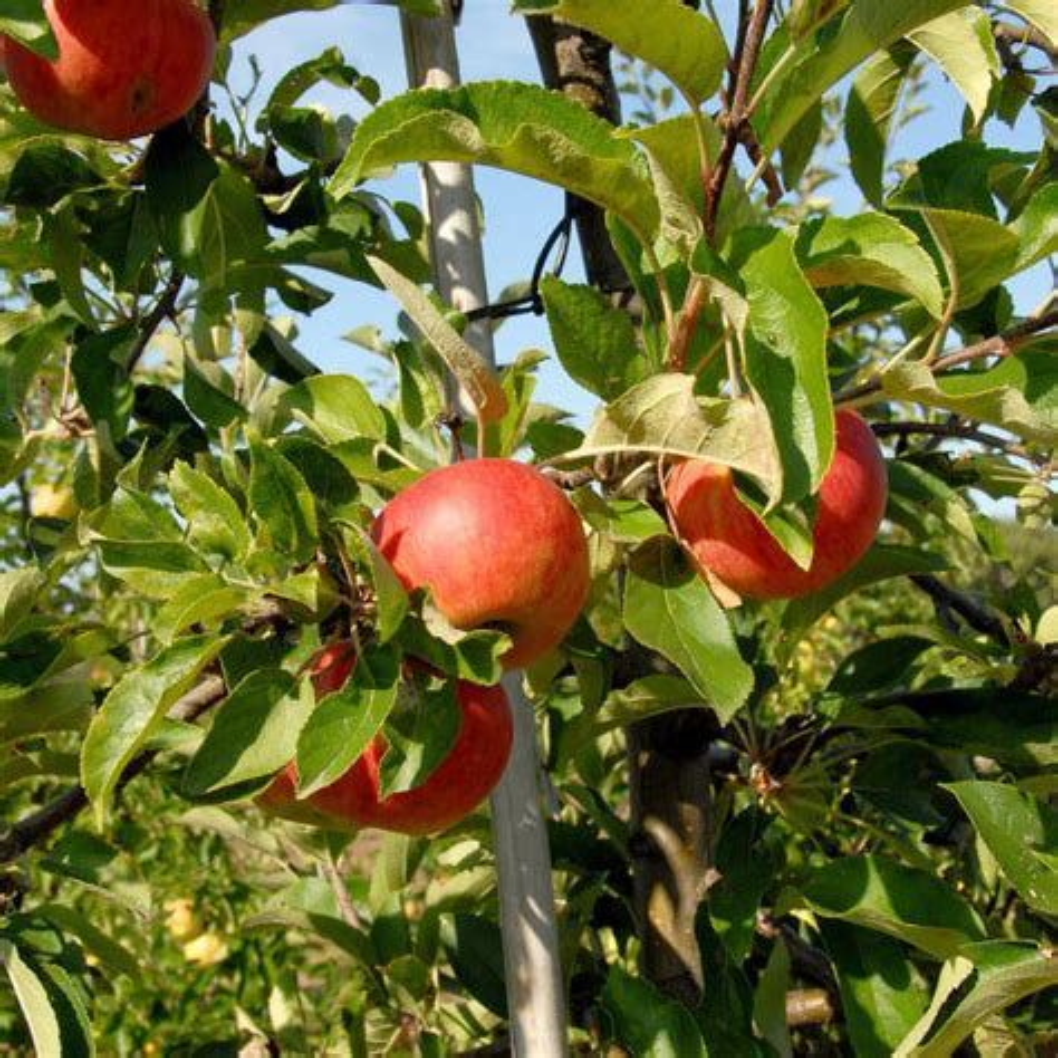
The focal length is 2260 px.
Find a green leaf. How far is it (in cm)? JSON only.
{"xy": [507, 143], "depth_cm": 66.8}
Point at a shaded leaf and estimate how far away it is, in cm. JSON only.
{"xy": [139, 713], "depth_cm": 70.9}
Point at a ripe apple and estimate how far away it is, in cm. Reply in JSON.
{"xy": [409, 804], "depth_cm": 75.8}
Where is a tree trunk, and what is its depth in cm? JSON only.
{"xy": [675, 733], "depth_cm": 96.6}
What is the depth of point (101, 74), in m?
0.840
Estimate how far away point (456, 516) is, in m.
0.708
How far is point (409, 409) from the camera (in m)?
0.826
